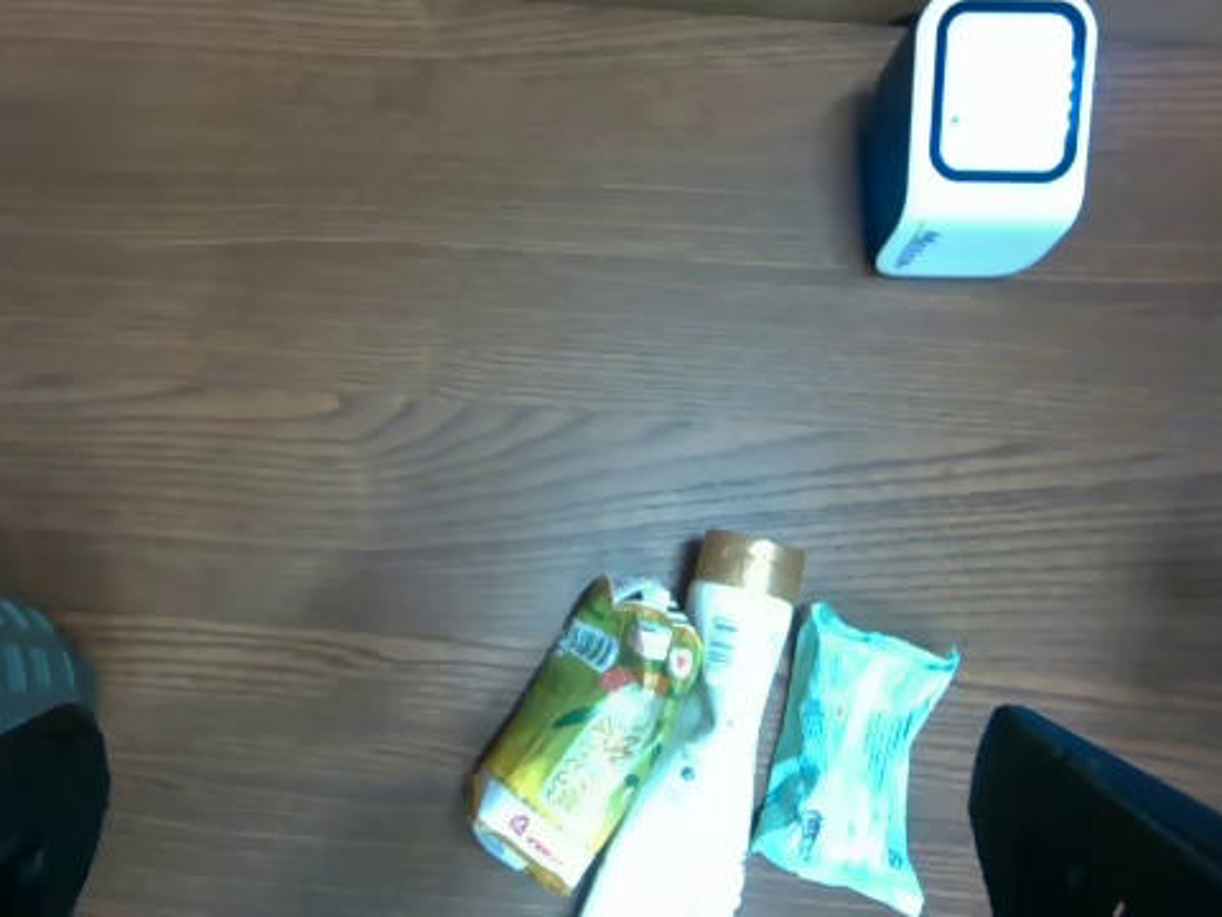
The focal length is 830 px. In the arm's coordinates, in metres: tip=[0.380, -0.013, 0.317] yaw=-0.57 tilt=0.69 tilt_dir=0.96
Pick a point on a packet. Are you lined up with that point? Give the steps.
Packet: pixel (558, 778)
Where the gripper would land if lowered straight down: (502, 681)
Error right in the picture ≈ 0.025 m
Error up in the picture ≈ -0.040 m
Picture right, in the arm's axes = (cos(yaw), sin(yaw)) = (cos(-0.57), sin(-0.57)) = (0.842, -0.540)
Picture up, in the arm's axes = (-sin(yaw), cos(yaw)) = (0.540, 0.842)
Move = error right × picture right + error up × picture up = 0.025 × (0.842, -0.540) + (-0.040) × (0.540, 0.842) = (-0.001, -0.047) m
New position = tip + move = (0.380, -0.013) + (-0.001, -0.047) = (0.379, -0.060) m
Length of the move = √((-0.001)² + (-0.047)²) = 0.047 m
Lined up (within 0.02 m)? 0.047 ≥ 0.02, so no
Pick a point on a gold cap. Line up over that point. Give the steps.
Gold cap: pixel (744, 561)
Where the gripper would land if lowered straight down: (502, 681)
Error right in the picture ≈ 0.110 m
Error up in the picture ≈ 0.055 m
Picture right, in the arm's axes = (cos(yaw), sin(yaw)) = (cos(-0.57), sin(-0.57)) = (0.842, -0.540)
Picture up, in the arm's axes = (-sin(yaw), cos(yaw)) = (0.540, 0.842)
Move = error right × picture right + error up × picture up = 0.110 × (0.842, -0.540) + 0.055 × (0.540, 0.842) = (0.122, -0.013) m
New position = tip + move = (0.380, -0.013) + (0.122, -0.013) = (0.502, -0.026) m
Length of the move = √(0.122² + (-0.013)²) = 0.123 m
Lined up to begin with (within 0.02 m)? 0.123 ≥ 0.02, so no
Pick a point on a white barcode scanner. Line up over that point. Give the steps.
White barcode scanner: pixel (983, 100)
Where the gripper would land if lowered straight down: (502, 681)
Error right in the picture ≈ 0.230 m
Error up in the picture ≈ 0.275 m
Picture right, in the arm's axes = (cos(yaw), sin(yaw)) = (cos(-0.57), sin(-0.57)) = (0.842, -0.540)
Picture up, in the arm's axes = (-sin(yaw), cos(yaw)) = (0.540, 0.842)
Move = error right × picture right + error up × picture up = 0.230 × (0.842, -0.540) + 0.275 × (0.540, 0.842) = (0.342, 0.107) m
New position = tip + move = (0.380, -0.013) + (0.342, 0.107) = (0.722, 0.094) m
Length of the move = √(0.342² + 0.107²) = 0.358 m
Lined up to begin with (within 0.02 m)? 0.358 ≥ 0.02, so no
